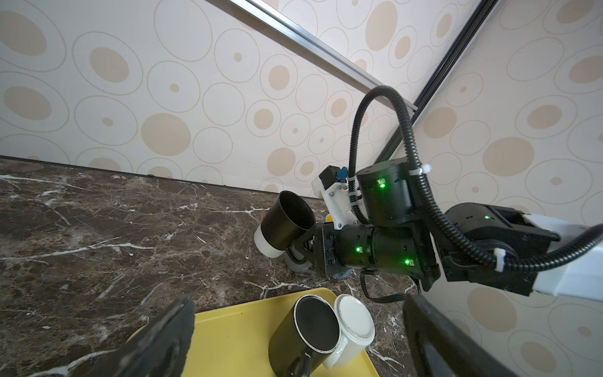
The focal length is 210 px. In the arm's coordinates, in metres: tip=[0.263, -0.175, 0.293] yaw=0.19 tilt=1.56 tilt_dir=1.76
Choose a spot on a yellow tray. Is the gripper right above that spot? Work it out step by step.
Yellow tray: at (233, 330)
Spot straight below the gripper: below the image
Offset right in the image ≈ 0.021 m
Offset up in the image ≈ 0.147 m
Image right, in the arm's axes = (cos(yaw), sin(yaw)) = (cos(0.19), sin(0.19)) = (0.982, 0.189)
Image up, in the arm's axes = (-sin(yaw), cos(yaw)) = (-0.189, 0.982)
Move = offset right × image right + offset up × image up = 0.021 × (0.982, 0.189) + 0.147 × (-0.189, 0.982) = (-0.007, 0.148) m
New position = tip + move = (0.263, -0.175) + (-0.007, 0.148) = (0.256, -0.027) m
Length of the move = √((-0.007)² + 0.148²) = 0.148 m
Lined up (within 0.02 m)? 0.148 ≥ 0.02, so no
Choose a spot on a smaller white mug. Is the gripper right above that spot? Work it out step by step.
Smaller white mug: at (356, 326)
Spot straight below the gripper: below the image
Offset right in the image ≈ 0.207 m
Offset up in the image ≈ 0.155 m
Image right, in the arm's axes = (cos(yaw), sin(yaw)) = (cos(0.19), sin(0.19)) = (0.982, 0.189)
Image up, in the arm's axes = (-sin(yaw), cos(yaw)) = (-0.189, 0.982)
Move = offset right × image right + offset up × image up = 0.207 × (0.982, 0.189) + 0.155 × (-0.189, 0.982) = (0.174, 0.191) m
New position = tip + move = (0.263, -0.175) + (0.174, 0.191) = (0.437, 0.016) m
Length of the move = √(0.174² + 0.191²) = 0.258 m
Lined up (within 0.02 m)? 0.258 ≥ 0.02, so no
